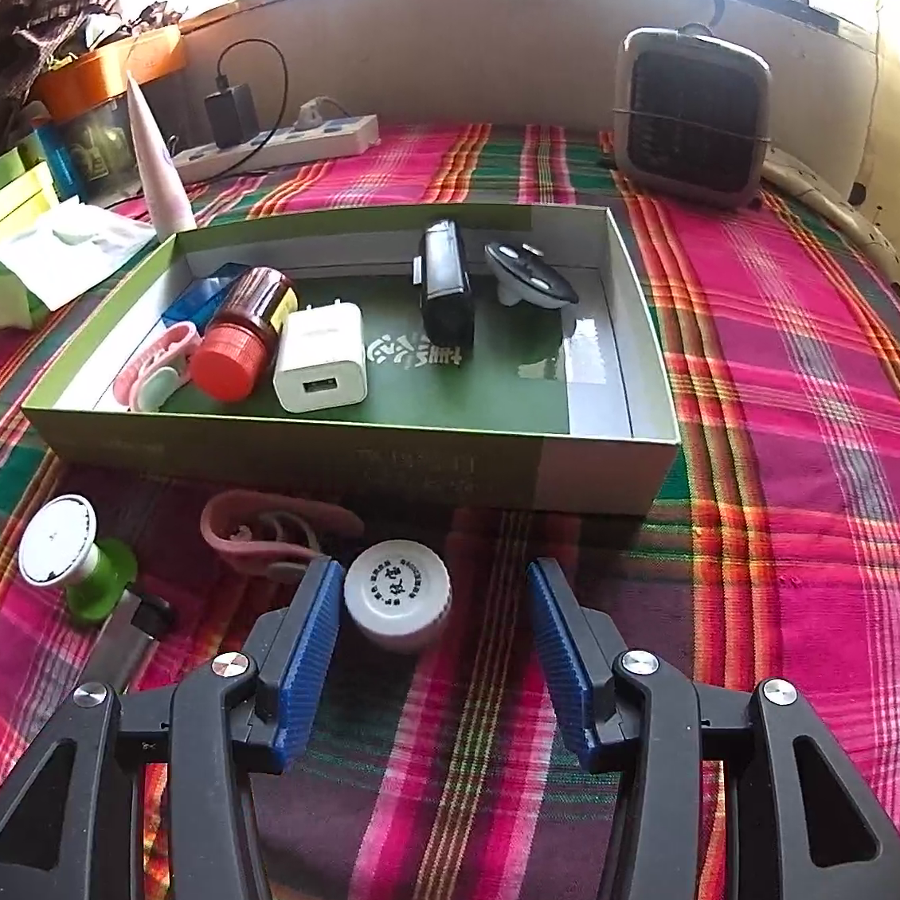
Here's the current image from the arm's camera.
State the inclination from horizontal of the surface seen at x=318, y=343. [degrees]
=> around 3 degrees
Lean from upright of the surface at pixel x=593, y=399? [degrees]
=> around 88 degrees
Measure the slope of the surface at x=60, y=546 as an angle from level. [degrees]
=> around 1 degree
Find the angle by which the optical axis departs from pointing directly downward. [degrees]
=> around 39 degrees
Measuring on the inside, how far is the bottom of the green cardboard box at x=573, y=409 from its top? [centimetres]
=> around 3.4 centimetres
